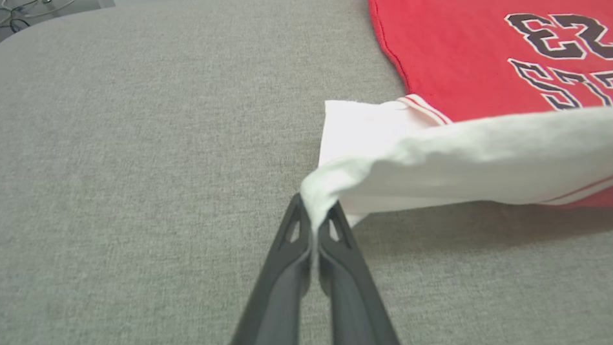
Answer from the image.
Is point x=137, y=166 nearer to the camera than point x=258, y=68, or the other way round? Point x=137, y=166
how far away is point x=39, y=194 from the camera in this shot
(Unit: m) Roughly is fine. 0.17 meters
distance from camera to point x=37, y=289? (Unit: m) Roughly is fine. 0.14 meters
Which is further off, point x=12, y=343 or point x=261, y=97? Point x=261, y=97
